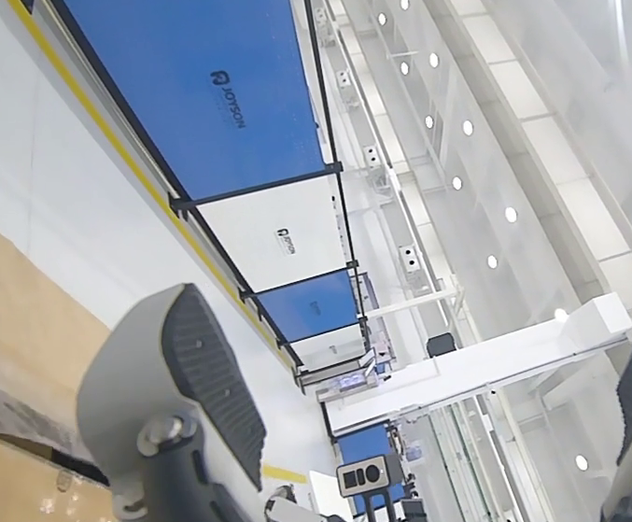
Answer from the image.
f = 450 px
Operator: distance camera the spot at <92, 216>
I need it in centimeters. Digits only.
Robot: 221.3
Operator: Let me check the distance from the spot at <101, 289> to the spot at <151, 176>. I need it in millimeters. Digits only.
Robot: 1082
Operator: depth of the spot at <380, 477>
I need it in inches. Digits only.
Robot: 17.4
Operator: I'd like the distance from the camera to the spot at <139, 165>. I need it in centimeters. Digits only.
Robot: 284.2
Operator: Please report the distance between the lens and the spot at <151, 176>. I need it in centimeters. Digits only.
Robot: 297.8
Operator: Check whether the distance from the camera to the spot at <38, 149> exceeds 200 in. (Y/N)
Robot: N
